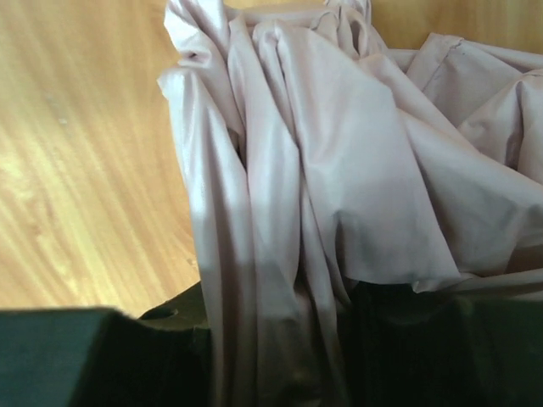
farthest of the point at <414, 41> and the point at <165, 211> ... The point at <165, 211>
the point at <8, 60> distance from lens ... 5.5 in
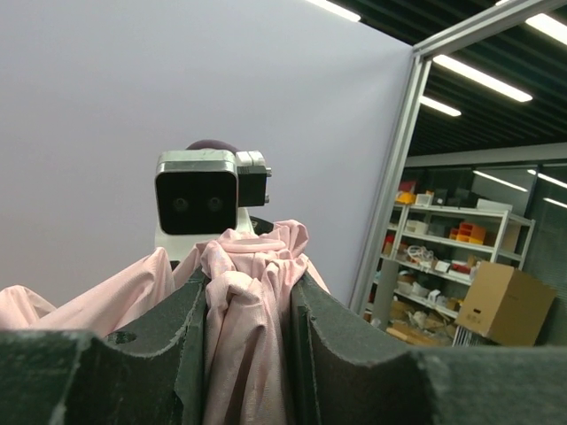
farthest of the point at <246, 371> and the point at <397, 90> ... The point at <397, 90>
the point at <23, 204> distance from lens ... 22.0 in
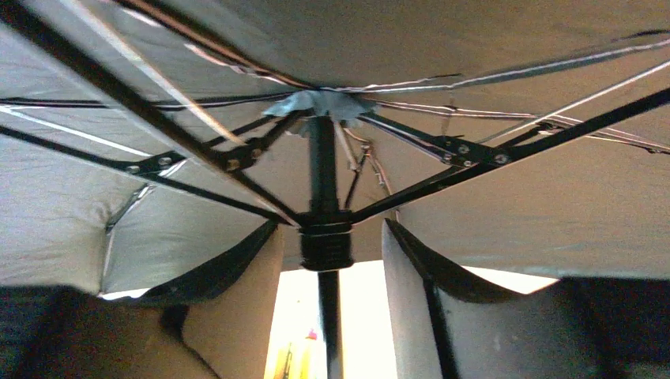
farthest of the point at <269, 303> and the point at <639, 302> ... The point at <269, 303>
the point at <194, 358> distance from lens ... 2.4 in
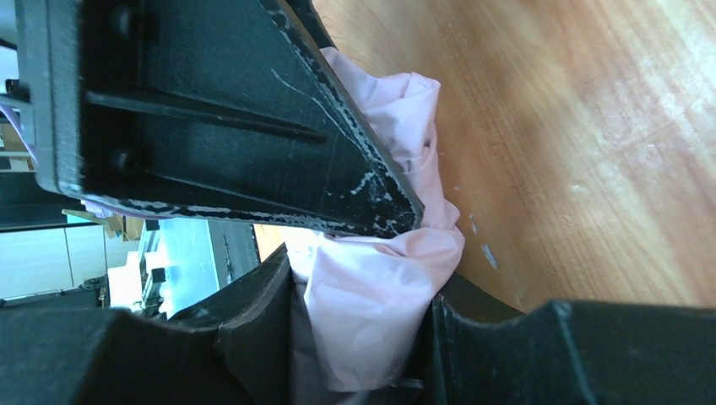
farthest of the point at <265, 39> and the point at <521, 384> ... The point at <265, 39>
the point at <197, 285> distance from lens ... 18.6 in
